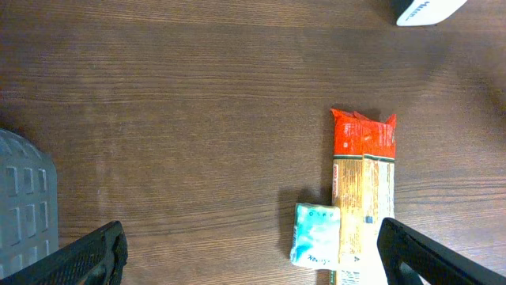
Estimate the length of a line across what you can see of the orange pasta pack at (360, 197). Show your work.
Actual size ≈ 7.7 cm
Edges: (332, 197), (393, 197)
Size in the image = 393 − 332 = 61 px
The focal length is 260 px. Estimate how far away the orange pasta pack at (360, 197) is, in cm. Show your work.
Distance from the camera = focal length × actual size / size in the image = 260 × 7.7 / 61 = 32.8 cm
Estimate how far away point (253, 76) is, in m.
0.352
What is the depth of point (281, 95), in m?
0.357
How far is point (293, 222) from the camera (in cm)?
33.9
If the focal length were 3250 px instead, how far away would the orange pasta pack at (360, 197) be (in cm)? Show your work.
Distance from the camera = focal length × actual size / size in the image = 3250 × 7.7 / 61 = 410.2 cm
